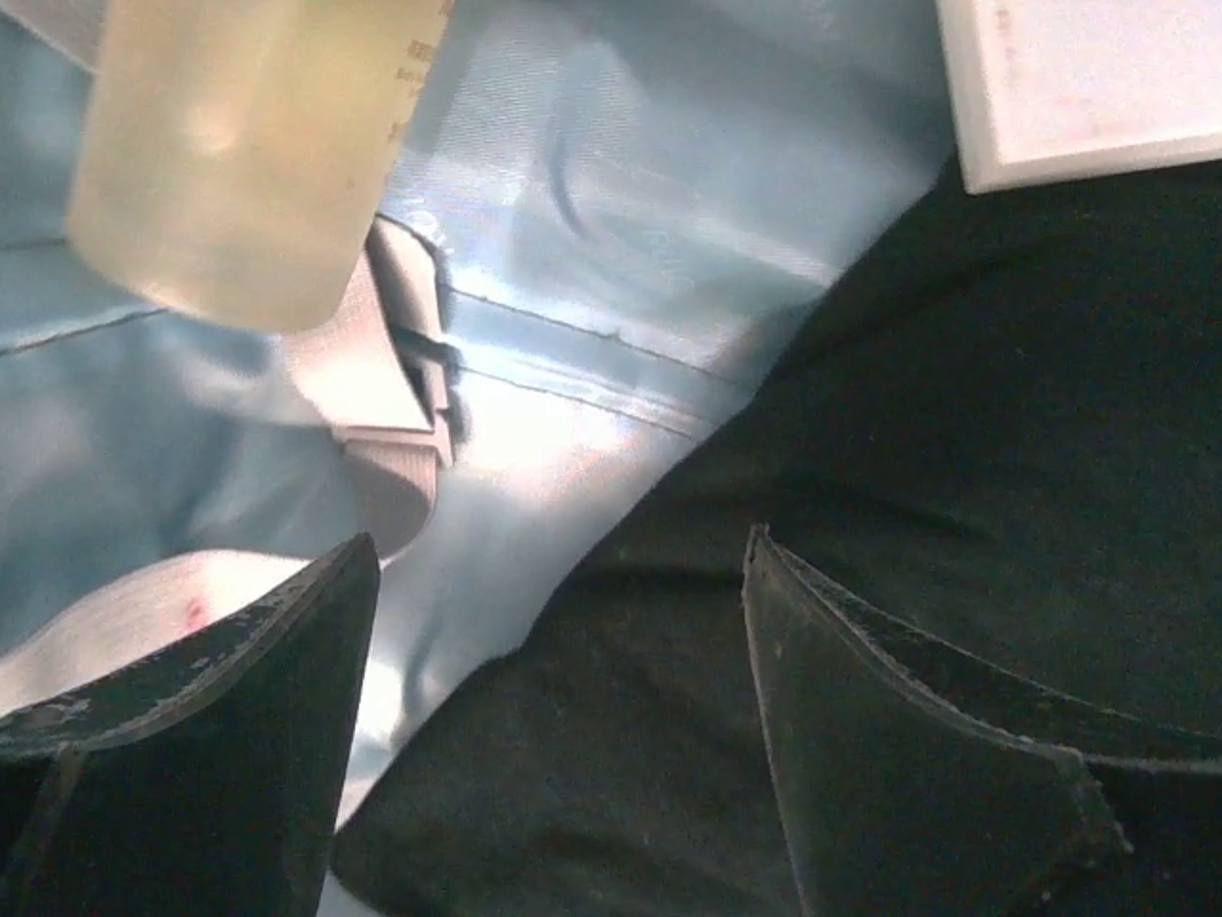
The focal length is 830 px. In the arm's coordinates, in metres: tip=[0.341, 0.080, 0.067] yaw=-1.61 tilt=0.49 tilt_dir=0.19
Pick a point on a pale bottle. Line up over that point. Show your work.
Pale bottle: pixel (239, 153)
Going straight down, the gripper lands at: (584, 455)
Error right in the image ~ -0.046 m
Error up in the image ~ 0.068 m
Image right, in the arm's axes = (cos(yaw), sin(yaw)) = (cos(-1.61), sin(-1.61)) = (-0.039, -0.999)
Image up, in the arm's axes = (-sin(yaw), cos(yaw)) = (0.999, -0.039)
Move = error right * image right + error up * image up = -0.046 * (-0.039, -0.999) + 0.068 * (0.999, -0.039) = (0.070, 0.043) m
Target = tip + move = (0.341, 0.080) + (0.070, 0.043) = (0.411, 0.123) m
Distance to move = sqrt(0.070**2 + 0.043**2) = 0.082 m
Lined up before the move (within 0.02 m)? 0.082 >= 0.02, so no
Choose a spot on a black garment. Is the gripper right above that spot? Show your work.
Black garment: pixel (993, 478)
Going straight down, the gripper lands at: (584, 455)
Error right in the image ~ 0.078 m
Error up in the image ~ 0.013 m (measured in the arm's xy plane; from this camera angle, the point appears below the landing spot)
Image right, in the arm's axes = (cos(yaw), sin(yaw)) = (cos(-1.61), sin(-1.61)) = (-0.039, -0.999)
Image up, in the arm's axes = (-sin(yaw), cos(yaw)) = (0.999, -0.039)
Move = error right * image right + error up * image up = 0.078 * (-0.039, -0.999) + 0.013 * (0.999, -0.039) = (0.010, -0.078) m
Target = tip + move = (0.341, 0.080) + (0.010, -0.078) = (0.351, 0.002) m
Distance to move = sqrt(0.010**2 + (-0.078)**2) = 0.079 m
Lined up (within 0.02 m)? 0.079 >= 0.02, so no
